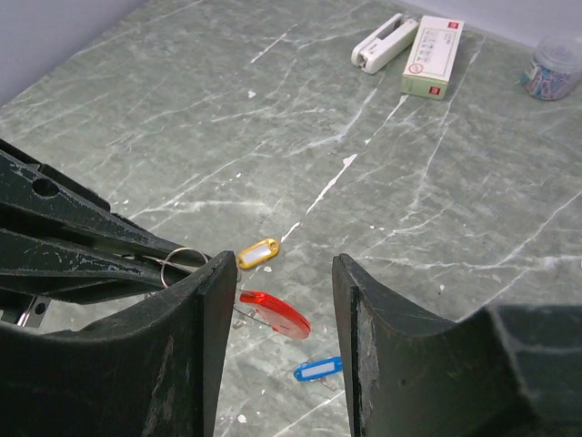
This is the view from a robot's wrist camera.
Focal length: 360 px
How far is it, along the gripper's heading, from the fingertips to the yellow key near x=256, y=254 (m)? Roughly 0.132 meters ahead of the tips.
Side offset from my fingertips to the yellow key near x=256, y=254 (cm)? About 4.2 centimeters to the left.
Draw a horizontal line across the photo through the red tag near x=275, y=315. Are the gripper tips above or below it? The gripper tips appear above the red tag near x=275, y=315 in the photo.
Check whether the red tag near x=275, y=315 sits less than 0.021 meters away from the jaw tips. No
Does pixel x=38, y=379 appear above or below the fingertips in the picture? In the picture, pixel x=38, y=379 is below the fingertips.
